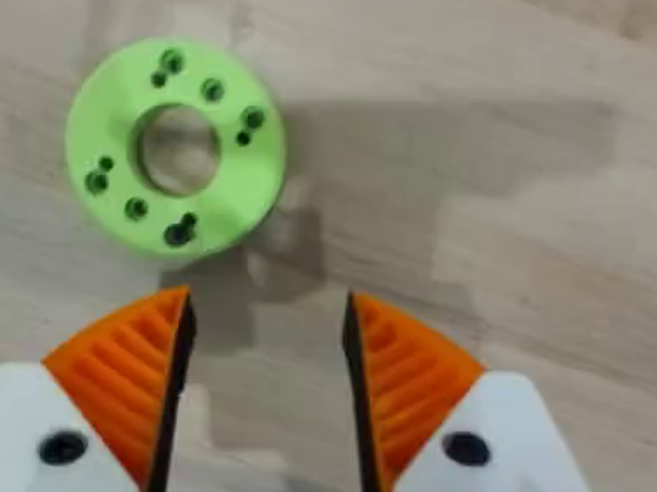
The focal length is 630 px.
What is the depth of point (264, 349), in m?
0.287
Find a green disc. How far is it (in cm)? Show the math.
Pixel: (165, 73)
Edges: (97, 69), (253, 226)
Size in the image = √((253 - 97)² + (226 - 69)²) = 221 px
True size ≈ 8.7 cm
Depth = focal length · true size / size in the image = 630 · 8.7 / 221 = 24.8 cm
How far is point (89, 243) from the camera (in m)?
0.280
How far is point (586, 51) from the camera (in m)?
0.262
